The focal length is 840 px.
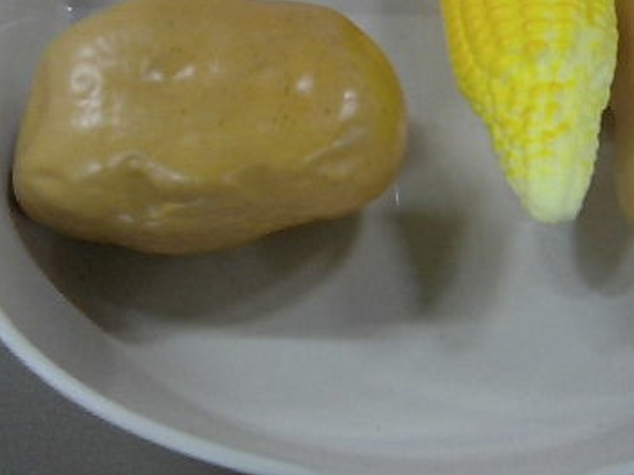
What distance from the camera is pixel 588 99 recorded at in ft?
0.602

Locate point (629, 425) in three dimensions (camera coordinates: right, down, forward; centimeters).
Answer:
(7.6, 4.6, 20.2)

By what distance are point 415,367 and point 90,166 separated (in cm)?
9.2

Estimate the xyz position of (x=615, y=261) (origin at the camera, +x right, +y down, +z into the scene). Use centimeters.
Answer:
(8.0, 0.7, 22.0)

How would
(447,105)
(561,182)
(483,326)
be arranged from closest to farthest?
(561,182) < (483,326) < (447,105)

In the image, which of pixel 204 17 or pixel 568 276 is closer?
pixel 204 17

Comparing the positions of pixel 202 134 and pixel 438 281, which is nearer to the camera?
pixel 202 134

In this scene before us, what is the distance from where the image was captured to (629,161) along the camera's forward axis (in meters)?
0.196

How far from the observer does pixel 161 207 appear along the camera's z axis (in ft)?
0.641

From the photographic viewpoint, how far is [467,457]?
20.3cm

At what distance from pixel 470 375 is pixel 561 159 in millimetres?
62

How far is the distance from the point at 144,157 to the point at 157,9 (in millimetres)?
35

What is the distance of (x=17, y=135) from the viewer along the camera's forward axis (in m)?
0.221

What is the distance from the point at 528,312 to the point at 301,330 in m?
0.059

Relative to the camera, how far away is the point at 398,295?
0.220m

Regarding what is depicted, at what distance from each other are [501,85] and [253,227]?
6.8 cm

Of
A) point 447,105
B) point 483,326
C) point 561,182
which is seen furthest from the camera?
point 447,105

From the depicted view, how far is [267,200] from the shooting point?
0.194m

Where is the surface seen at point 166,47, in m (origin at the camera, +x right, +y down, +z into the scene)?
(-0.034, -0.043, 0.191)

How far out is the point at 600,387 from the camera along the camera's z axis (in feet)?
0.686

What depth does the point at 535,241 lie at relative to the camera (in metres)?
0.223

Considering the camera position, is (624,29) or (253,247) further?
(253,247)

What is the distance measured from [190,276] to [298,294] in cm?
2.9
